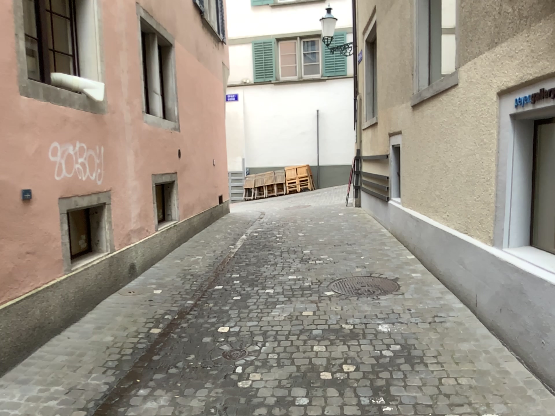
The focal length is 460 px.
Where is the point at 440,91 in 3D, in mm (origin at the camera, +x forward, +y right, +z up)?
(4773, 1737, 1218)

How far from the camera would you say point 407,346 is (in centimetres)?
334

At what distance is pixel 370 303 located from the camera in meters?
4.27

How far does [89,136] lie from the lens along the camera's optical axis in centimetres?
438

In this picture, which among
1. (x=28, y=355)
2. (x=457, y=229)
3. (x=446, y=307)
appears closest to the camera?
(x=28, y=355)

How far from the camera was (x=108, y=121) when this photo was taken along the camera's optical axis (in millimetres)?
4871

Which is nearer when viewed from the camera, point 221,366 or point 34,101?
point 221,366

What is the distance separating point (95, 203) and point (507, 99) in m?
3.63

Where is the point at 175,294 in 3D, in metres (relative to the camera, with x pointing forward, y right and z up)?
(4.87, -1.03, -0.92)

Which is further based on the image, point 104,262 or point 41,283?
point 104,262

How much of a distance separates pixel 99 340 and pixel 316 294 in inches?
81.3

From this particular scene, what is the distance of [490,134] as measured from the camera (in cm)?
357

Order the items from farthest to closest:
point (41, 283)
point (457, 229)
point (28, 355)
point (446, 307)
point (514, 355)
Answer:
point (457, 229), point (446, 307), point (41, 283), point (28, 355), point (514, 355)

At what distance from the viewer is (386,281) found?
4.87 meters

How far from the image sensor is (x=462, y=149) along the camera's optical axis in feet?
13.9

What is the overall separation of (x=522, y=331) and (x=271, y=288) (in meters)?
2.55

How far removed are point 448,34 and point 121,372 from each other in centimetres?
420

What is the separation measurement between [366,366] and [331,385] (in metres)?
0.34

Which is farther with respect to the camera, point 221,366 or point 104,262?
point 104,262

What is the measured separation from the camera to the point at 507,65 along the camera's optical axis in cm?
329

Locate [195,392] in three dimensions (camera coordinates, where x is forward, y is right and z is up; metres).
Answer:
(2.90, -0.49, -1.16)

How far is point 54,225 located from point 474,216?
139 inches

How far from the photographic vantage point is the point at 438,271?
4.80m
